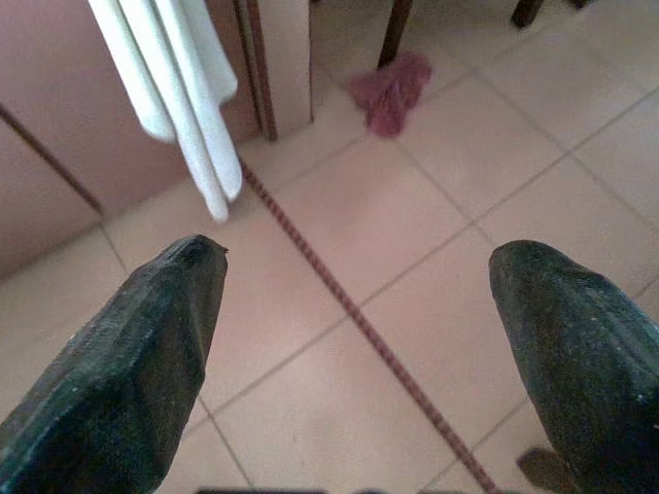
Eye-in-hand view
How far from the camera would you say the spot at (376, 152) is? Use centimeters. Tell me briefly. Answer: Roughly 92.0 centimeters from the viewpoint.
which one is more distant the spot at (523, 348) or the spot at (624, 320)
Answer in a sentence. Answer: The spot at (523, 348) is deeper.
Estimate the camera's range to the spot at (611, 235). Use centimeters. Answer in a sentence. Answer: It's about 84.5 centimeters away.
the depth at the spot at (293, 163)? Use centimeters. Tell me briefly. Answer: Roughly 90.9 centimeters from the viewpoint.
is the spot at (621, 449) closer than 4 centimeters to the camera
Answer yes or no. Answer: No.
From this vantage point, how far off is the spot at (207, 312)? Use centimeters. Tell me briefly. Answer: Close to 8.4 centimeters.
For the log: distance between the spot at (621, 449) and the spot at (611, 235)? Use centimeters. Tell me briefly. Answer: Straight line: 95.3 centimeters.
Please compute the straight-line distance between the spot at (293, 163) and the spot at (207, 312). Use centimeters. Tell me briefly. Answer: ~84.8 centimeters
